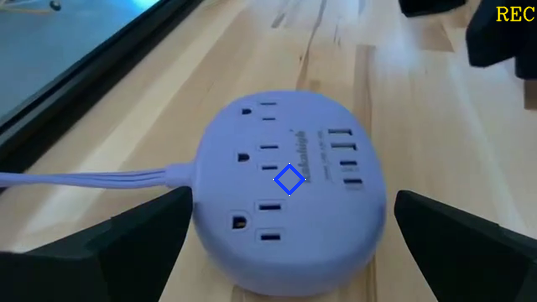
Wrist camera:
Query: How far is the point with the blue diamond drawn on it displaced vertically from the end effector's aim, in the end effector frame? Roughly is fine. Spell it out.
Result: six millimetres up
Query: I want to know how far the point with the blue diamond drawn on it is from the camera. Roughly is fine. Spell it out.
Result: one hundred fifteen millimetres
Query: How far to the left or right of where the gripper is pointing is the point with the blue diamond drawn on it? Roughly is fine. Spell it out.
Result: two millimetres left
